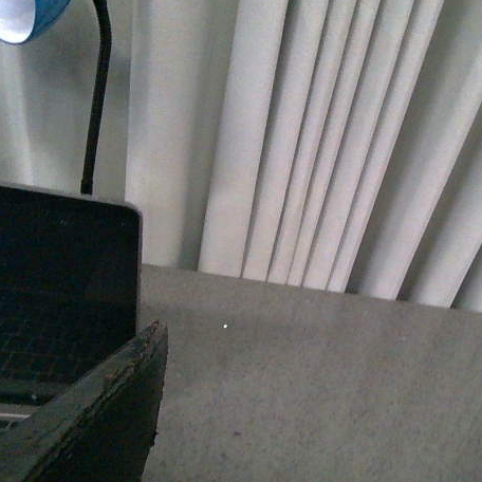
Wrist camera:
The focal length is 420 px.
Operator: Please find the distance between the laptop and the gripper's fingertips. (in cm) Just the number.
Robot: 31.2
